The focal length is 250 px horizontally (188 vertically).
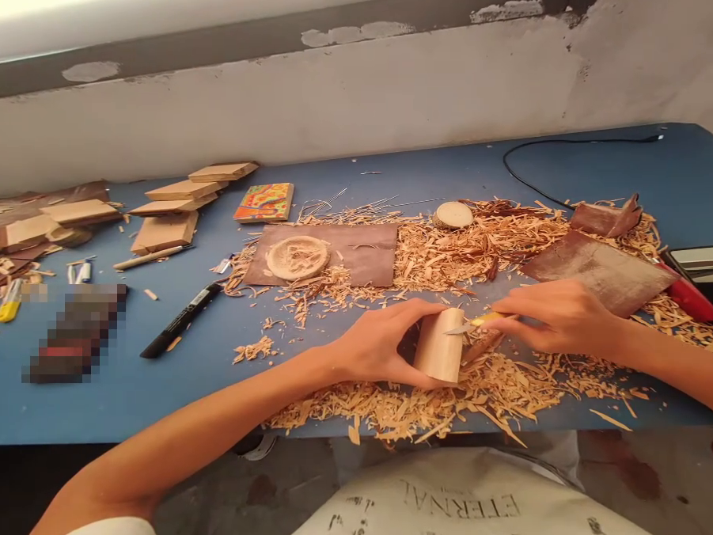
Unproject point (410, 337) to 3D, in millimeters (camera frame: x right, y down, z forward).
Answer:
(67, 113, 297)

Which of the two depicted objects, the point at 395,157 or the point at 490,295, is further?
the point at 395,157

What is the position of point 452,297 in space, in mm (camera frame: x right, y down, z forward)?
(126, 52, 309)

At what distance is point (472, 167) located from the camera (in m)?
0.43

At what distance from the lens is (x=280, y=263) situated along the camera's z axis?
395mm

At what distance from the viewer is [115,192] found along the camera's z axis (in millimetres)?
671

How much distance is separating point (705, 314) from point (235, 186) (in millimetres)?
763

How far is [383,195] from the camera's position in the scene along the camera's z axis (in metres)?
0.44

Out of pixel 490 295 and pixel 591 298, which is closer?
pixel 591 298

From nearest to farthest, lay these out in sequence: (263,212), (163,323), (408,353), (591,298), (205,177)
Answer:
(591,298) < (408,353) < (163,323) < (263,212) < (205,177)

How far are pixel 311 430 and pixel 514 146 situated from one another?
0.66 m

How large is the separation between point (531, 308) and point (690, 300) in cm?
21.4

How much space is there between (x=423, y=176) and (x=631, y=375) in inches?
18.56

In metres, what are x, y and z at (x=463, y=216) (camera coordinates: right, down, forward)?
(0.162, -0.103, 0.356)

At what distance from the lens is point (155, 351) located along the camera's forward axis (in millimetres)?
370

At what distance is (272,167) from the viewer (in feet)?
1.91

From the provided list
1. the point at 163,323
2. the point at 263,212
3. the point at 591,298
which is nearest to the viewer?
the point at 591,298

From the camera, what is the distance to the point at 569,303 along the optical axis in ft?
0.59

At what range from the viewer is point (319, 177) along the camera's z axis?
51.8 cm

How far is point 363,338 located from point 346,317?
82 millimetres

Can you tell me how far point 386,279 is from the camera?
342mm

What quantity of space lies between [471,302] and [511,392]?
13.1 centimetres

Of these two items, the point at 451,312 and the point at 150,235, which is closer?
the point at 451,312
